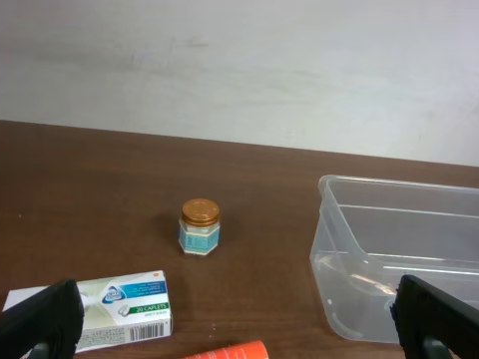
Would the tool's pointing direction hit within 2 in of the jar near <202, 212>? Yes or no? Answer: No
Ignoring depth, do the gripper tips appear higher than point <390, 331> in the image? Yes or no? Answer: Yes
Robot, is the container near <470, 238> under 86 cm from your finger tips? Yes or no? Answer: Yes
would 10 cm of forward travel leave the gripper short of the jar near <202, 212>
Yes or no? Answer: Yes
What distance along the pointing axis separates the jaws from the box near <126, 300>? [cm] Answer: 12.0
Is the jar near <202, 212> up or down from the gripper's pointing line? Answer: down
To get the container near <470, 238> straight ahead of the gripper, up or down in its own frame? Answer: down
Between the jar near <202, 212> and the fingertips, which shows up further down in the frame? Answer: The fingertips
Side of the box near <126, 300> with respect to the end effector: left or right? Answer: left
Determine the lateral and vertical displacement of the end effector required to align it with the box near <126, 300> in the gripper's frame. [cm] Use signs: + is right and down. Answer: -9.3, 13.0
